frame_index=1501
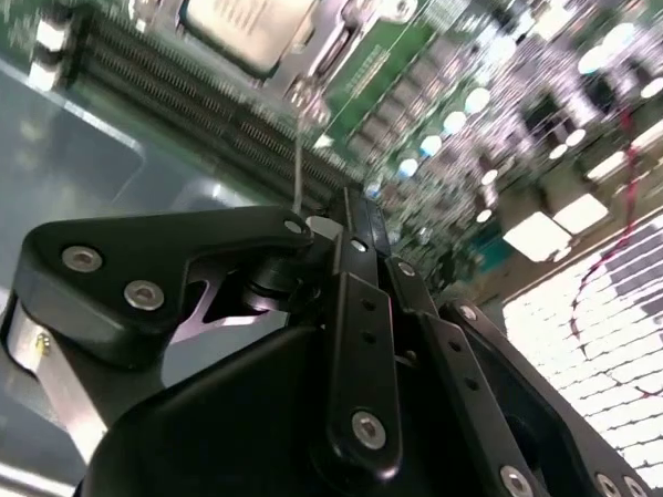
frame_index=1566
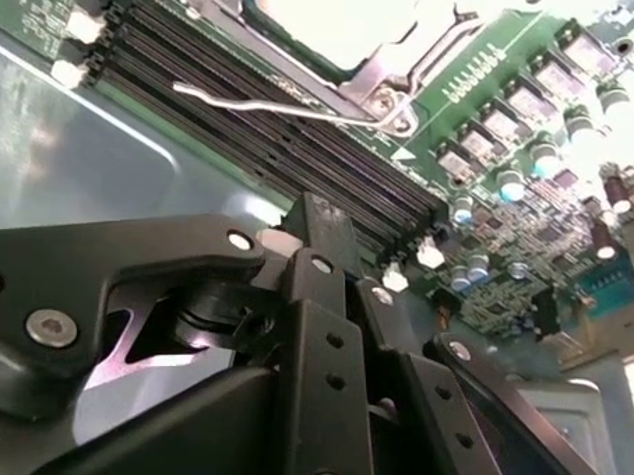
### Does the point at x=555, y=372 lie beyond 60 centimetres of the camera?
No

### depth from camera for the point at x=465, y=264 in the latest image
Along the camera's viewing axis, the point at x=465, y=264 in the latest image is 24.5 centimetres out.

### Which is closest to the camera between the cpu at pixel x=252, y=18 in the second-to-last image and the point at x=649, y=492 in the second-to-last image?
Comparing the cpu at pixel x=252, y=18 in the second-to-last image and the point at x=649, y=492 in the second-to-last image, the smaller distance from the camera belongs to the point at x=649, y=492 in the second-to-last image.

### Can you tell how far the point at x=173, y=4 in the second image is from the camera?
The range from the camera to the point at x=173, y=4 in the second image is 18.6 centimetres.

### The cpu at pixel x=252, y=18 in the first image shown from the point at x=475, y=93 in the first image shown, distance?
Between the cpu at pixel x=252, y=18 in the first image shown and the point at x=475, y=93 in the first image shown, the distance is 9.2 centimetres.

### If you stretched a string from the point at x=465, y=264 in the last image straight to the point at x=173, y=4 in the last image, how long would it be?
The direct distance between the point at x=465, y=264 in the last image and the point at x=173, y=4 in the last image works out to 15.6 centimetres.

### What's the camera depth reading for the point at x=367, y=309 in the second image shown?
The z-distance from the camera to the point at x=367, y=309 in the second image shown is 11.9 centimetres.

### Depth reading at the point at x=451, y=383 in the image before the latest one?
The picture puts the point at x=451, y=383 in the image before the latest one at a depth of 8.2 centimetres.

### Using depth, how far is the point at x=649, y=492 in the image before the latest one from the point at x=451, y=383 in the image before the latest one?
A straight line from the point at x=649, y=492 in the image before the latest one to the point at x=451, y=383 in the image before the latest one would be 4.4 centimetres long.

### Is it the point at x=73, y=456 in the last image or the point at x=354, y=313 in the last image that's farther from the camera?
In terms of distance to the camera, between the point at x=73, y=456 in the last image and the point at x=354, y=313 in the last image the larger belongs to the point at x=354, y=313 in the last image.

